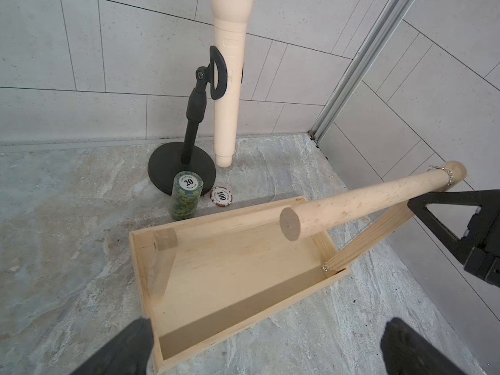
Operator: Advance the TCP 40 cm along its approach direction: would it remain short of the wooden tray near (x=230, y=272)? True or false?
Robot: false
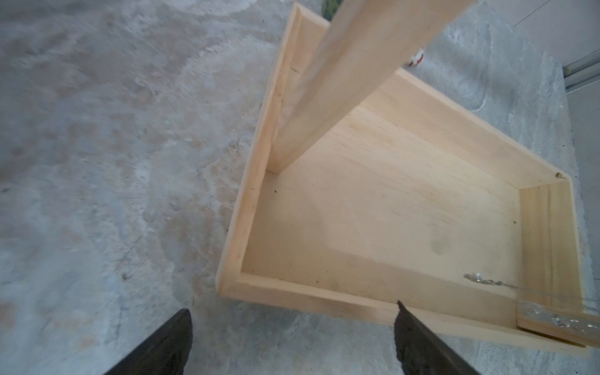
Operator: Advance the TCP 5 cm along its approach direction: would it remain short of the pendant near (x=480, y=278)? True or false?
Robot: true
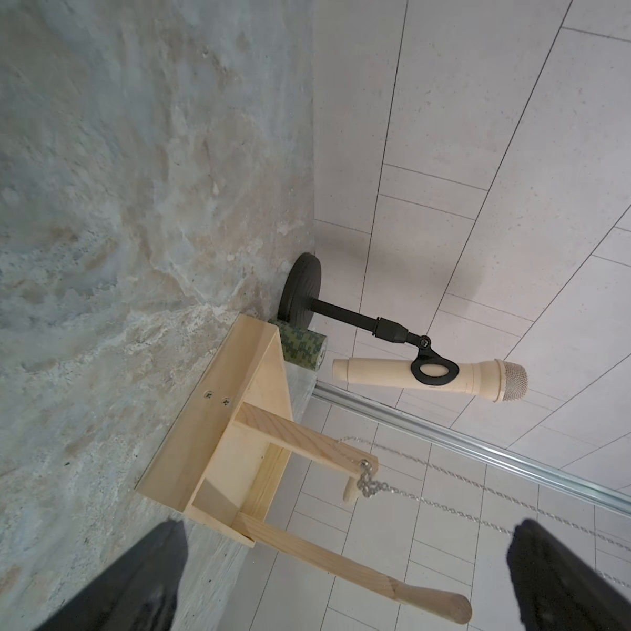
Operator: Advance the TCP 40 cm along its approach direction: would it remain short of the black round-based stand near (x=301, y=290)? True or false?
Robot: false
